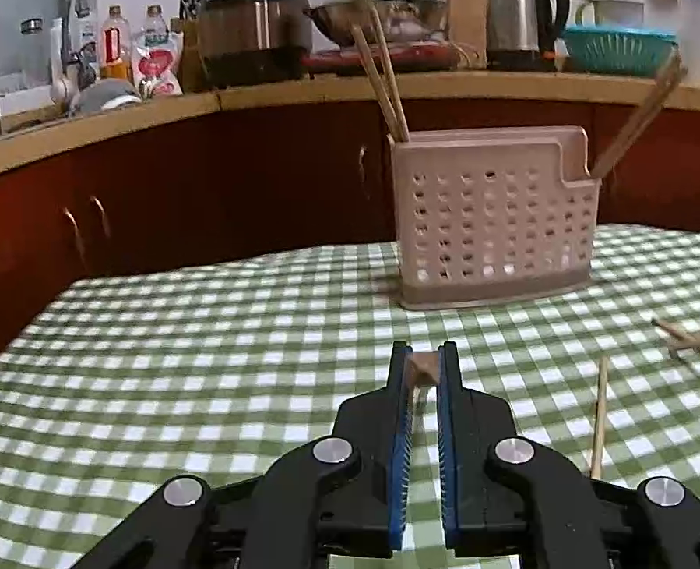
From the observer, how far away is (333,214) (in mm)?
927

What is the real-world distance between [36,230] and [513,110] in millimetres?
756

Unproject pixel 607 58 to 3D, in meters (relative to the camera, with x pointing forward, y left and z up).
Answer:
(0.844, -0.545, 0.486)

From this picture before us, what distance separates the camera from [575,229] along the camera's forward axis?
0.390 m

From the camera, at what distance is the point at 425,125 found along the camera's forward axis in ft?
2.552

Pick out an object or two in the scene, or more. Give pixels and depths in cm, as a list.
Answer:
- table (192,360): 37.6 cm
- pink perforated utensil holder (492,223): 38.2 cm
- kitchen counter (270,93): 86.2 cm

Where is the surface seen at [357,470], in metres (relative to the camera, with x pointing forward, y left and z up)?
(0.076, 0.000, -0.031)

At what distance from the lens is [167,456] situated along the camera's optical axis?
275 millimetres

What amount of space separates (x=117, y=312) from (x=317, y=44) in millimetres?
970

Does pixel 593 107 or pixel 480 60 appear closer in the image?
pixel 593 107

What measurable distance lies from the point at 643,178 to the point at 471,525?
2.569 ft

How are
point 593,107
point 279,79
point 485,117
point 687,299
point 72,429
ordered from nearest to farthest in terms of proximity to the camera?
point 72,429, point 687,299, point 593,107, point 485,117, point 279,79

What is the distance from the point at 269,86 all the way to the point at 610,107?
61.7 centimetres

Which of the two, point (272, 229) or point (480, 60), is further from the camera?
point (480, 60)

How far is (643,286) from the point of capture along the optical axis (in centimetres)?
40.6

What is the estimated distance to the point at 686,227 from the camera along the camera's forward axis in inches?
26.17

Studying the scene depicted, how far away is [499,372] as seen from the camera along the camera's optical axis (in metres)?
0.325

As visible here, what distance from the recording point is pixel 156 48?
1064 mm
